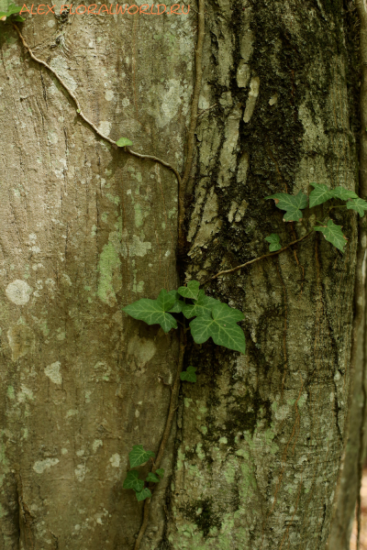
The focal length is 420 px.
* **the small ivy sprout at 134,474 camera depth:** 0.40 m
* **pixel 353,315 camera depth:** 0.45 m
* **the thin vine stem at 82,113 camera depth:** 0.39 m
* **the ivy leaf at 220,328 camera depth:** 0.38 m
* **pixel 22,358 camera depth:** 0.39 m
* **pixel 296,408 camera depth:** 0.40 m
